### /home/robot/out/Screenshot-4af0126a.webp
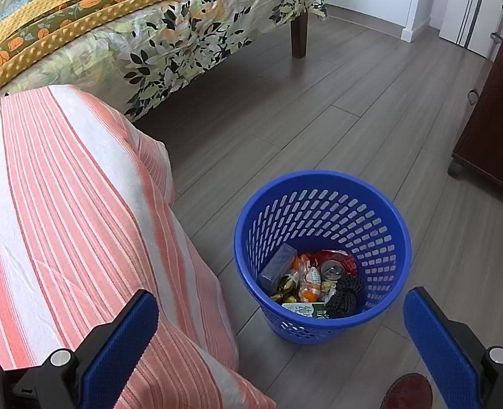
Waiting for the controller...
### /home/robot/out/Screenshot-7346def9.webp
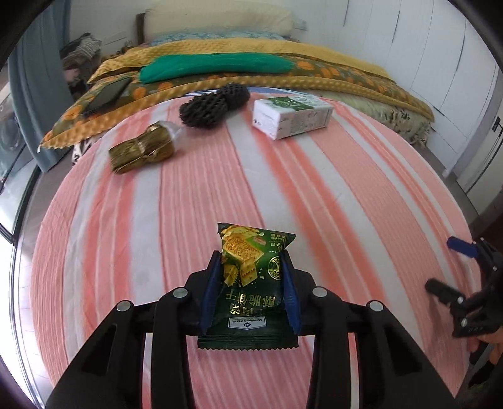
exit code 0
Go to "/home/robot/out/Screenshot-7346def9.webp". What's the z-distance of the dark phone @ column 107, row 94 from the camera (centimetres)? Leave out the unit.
25.6
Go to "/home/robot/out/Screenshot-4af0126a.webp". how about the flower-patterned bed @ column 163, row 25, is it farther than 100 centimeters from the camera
No
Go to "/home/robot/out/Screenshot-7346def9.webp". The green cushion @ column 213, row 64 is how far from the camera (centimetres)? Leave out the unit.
30.0
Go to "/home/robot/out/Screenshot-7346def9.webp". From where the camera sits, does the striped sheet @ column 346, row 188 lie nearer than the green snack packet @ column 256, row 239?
No
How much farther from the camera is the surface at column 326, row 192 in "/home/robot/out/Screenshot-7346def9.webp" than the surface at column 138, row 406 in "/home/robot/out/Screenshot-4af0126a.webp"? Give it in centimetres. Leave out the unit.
6.0
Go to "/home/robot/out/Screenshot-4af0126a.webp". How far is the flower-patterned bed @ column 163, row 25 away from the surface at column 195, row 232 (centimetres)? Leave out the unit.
51.9
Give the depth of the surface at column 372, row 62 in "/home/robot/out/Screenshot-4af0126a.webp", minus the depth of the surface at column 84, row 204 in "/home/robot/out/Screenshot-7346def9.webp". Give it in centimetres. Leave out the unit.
108.0
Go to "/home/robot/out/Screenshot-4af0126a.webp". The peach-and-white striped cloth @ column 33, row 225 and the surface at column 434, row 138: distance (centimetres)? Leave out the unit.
109.2
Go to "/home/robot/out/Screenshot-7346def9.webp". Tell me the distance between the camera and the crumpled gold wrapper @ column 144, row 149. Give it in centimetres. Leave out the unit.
17.5
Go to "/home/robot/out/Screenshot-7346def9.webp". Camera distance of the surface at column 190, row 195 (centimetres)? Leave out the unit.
16.9
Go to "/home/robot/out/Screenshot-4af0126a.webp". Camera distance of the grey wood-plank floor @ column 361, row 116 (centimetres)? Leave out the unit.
97.7
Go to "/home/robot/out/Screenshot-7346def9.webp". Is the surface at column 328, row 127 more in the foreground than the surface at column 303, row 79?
Yes
